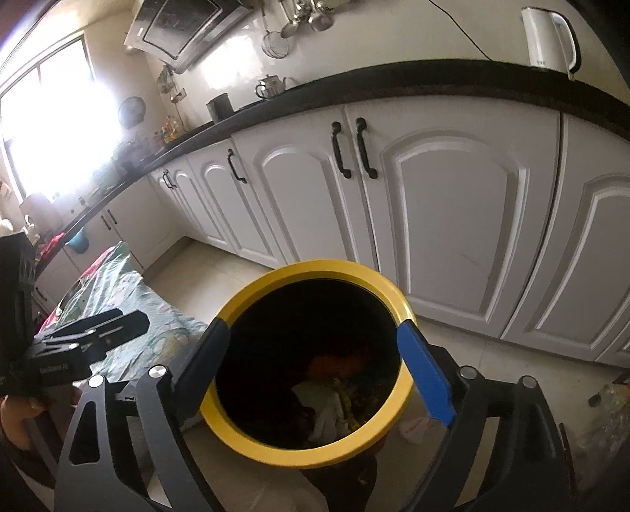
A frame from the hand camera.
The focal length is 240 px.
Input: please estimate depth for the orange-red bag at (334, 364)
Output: ~41.9 cm
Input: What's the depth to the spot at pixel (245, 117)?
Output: ~52.2 cm
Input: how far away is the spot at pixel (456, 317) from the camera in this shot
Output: ~56.9 cm
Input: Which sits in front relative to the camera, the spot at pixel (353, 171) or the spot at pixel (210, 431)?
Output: the spot at pixel (210, 431)
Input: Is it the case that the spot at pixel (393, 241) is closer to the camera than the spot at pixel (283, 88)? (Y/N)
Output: Y
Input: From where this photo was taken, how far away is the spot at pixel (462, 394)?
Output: ~6.2 cm
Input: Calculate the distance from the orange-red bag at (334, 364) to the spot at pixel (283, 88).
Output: ~111.7 cm
